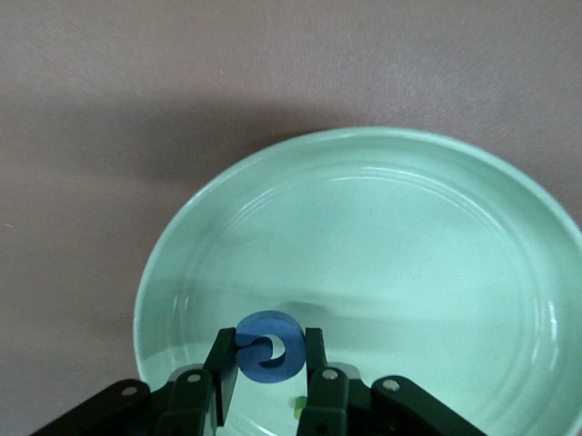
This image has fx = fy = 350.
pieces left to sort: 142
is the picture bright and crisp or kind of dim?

it's fairly dim and a bit soft, with a shadow falling on the surface.

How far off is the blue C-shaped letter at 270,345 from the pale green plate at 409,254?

roughly 0.074 meters

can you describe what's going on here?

a black two-fingered gripper is holding a curved blue piece over a pale green plate. the plate sits on a plain brownish-grey surface, and a bit of something bright green peeks out near the gripper.

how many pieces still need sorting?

142 pieces

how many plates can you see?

just one

